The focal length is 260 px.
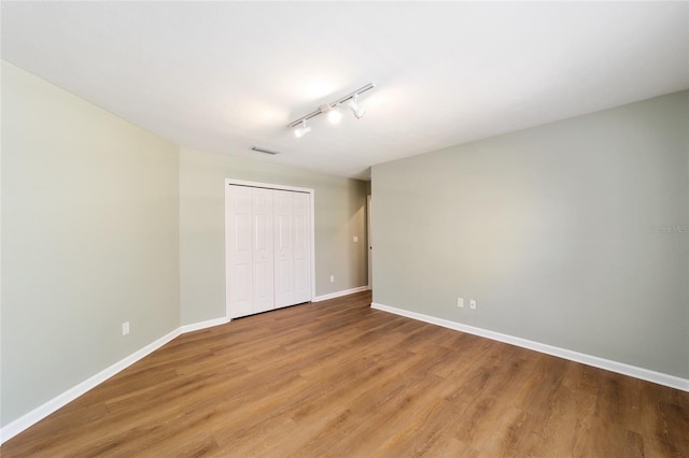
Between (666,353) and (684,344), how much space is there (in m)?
0.14

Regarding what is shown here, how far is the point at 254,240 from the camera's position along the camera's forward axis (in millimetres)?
4172

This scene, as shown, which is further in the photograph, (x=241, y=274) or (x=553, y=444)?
(x=241, y=274)

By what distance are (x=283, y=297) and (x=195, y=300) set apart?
4.59ft

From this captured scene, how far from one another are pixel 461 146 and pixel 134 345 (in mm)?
4475

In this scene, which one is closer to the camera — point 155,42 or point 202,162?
point 155,42

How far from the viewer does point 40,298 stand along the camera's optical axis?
1845 millimetres

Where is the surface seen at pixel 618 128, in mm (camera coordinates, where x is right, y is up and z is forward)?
(2573, 945, 2422)

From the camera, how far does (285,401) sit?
203 cm

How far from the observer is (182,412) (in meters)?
1.91

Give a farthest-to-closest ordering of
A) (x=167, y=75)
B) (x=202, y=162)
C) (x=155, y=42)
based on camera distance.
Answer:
1. (x=202, y=162)
2. (x=167, y=75)
3. (x=155, y=42)

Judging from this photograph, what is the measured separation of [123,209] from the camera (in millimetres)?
2547

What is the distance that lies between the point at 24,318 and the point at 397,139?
365 cm

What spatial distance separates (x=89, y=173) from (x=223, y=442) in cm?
239

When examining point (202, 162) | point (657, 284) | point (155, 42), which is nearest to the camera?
point (155, 42)

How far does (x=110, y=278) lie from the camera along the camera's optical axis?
7.91 feet

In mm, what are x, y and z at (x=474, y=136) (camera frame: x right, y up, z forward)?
(1593, 1144, 3168)

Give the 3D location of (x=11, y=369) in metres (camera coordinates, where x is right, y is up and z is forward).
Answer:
(-2.16, -0.91, 1.67)

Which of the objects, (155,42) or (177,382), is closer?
(155,42)

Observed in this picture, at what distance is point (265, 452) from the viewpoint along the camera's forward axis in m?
1.56

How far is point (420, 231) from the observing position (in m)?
3.94

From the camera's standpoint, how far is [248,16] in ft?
4.47

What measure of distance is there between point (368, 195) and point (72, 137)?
469 centimetres
